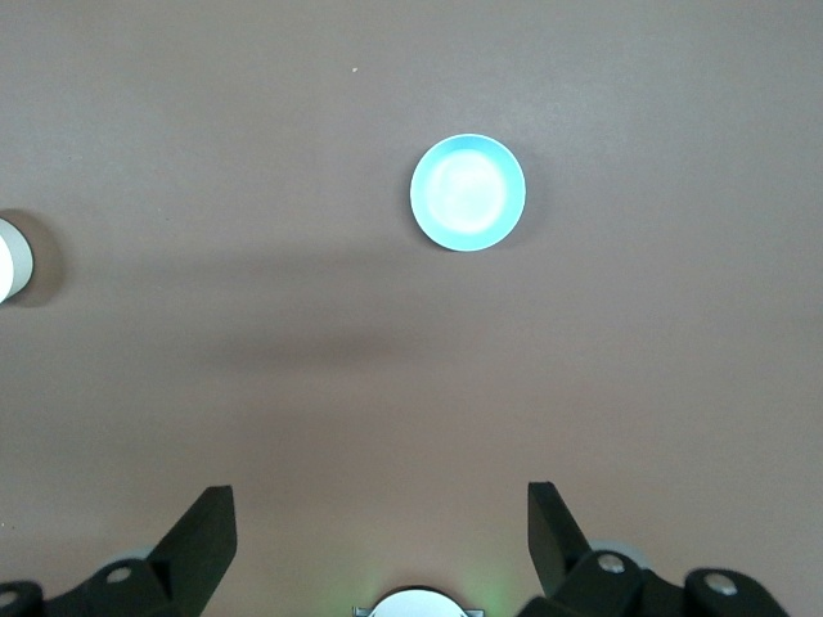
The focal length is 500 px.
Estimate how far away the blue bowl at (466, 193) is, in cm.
53.4
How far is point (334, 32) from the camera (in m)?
0.52
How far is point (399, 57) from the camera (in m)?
0.52
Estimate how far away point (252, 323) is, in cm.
60.9
